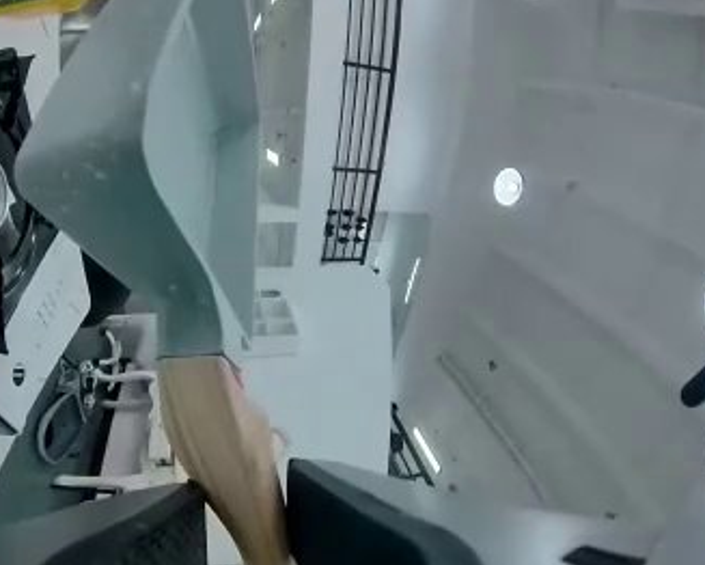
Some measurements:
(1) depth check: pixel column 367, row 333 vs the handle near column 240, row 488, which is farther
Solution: Pixel column 367, row 333
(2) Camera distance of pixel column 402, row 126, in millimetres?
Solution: 4866 millimetres
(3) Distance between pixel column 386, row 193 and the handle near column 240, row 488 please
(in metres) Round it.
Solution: 5.47 metres
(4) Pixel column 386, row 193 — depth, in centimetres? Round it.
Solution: 532 centimetres
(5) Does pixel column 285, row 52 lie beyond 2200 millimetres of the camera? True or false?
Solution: True
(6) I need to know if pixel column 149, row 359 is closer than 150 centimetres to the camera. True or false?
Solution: False
